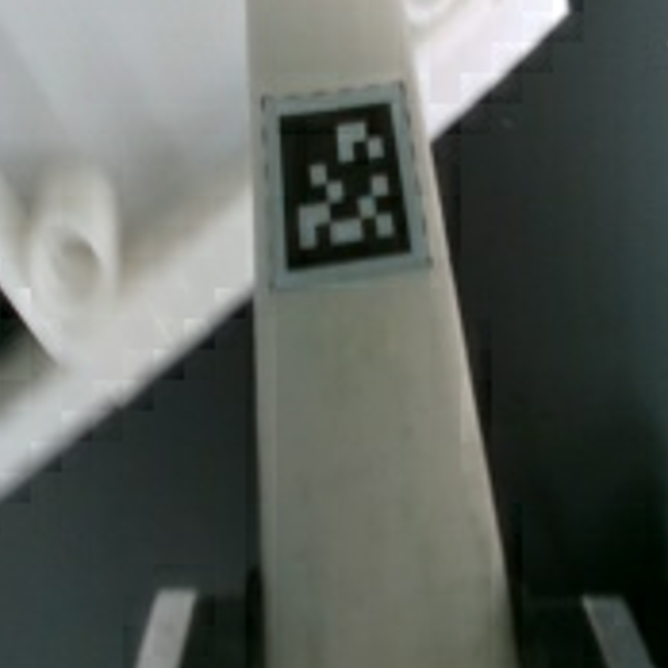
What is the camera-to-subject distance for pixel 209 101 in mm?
263

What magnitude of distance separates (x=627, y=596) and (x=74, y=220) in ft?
1.54

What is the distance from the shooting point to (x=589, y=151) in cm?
31.1

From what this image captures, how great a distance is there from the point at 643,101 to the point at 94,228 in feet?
0.87

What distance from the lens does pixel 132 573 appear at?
1.326 feet

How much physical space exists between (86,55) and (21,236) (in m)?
0.05

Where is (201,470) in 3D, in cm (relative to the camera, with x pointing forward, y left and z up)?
(37.2, 8.1, -4.7)

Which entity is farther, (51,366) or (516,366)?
(516,366)

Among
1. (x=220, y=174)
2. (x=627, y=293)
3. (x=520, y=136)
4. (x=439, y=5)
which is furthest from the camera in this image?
(x=627, y=293)

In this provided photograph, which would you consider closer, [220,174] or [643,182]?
[220,174]

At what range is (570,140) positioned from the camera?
30.6 cm

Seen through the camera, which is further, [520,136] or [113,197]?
[520,136]

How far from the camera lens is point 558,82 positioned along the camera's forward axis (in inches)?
11.45

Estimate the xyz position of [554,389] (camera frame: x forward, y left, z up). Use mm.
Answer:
(387, -141, -20)

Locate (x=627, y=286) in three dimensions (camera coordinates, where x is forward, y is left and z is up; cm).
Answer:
(35.6, -17.3, 1.6)

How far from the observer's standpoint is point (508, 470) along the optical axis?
1.365ft

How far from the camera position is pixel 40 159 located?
0.26 meters

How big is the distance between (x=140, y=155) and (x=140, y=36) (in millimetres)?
32

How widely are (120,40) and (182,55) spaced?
0.079 feet

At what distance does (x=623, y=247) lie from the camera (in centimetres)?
34.3

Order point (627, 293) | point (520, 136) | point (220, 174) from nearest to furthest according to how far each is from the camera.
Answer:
point (220, 174), point (520, 136), point (627, 293)

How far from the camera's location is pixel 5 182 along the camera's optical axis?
262 mm
